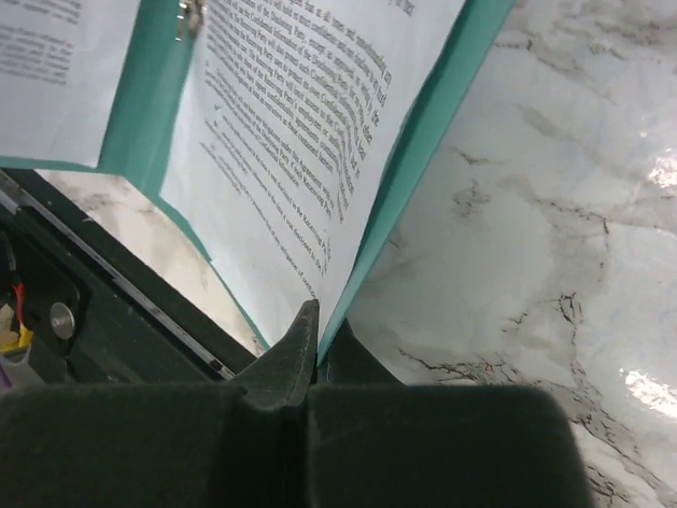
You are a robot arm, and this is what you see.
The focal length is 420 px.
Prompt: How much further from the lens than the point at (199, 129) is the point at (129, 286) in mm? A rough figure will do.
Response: about 65 millimetres

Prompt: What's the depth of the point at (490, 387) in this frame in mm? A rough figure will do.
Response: about 34 millimetres

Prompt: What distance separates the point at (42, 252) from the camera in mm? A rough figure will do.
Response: about 336 millimetres

